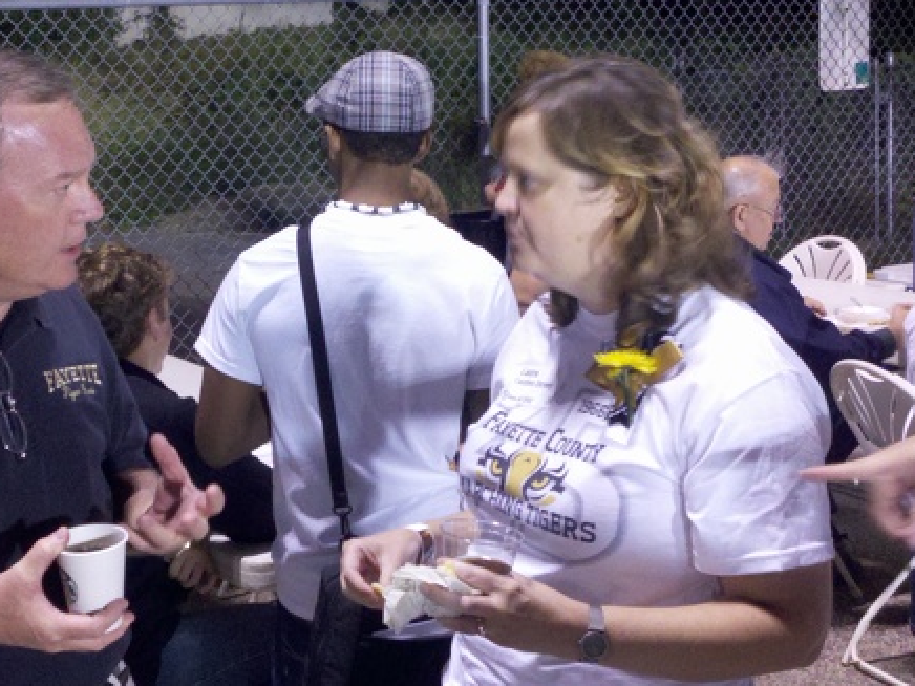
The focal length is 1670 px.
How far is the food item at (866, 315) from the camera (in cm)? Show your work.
Edges: (836, 315), (889, 318)
Actual span ≈ 17.8 cm
Span in pixels = √((889 - 836)² + (318 - 315)²) = 53 px
Distance = focal length · actual span / span in pixels = 1670 · 17.8 / 53 = 560.9 cm
